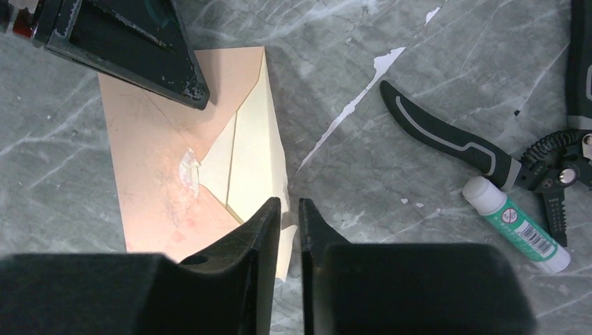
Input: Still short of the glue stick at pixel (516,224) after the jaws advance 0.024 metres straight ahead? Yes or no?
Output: No.
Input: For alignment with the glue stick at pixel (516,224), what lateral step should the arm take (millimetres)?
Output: Probably 139 millimetres right.
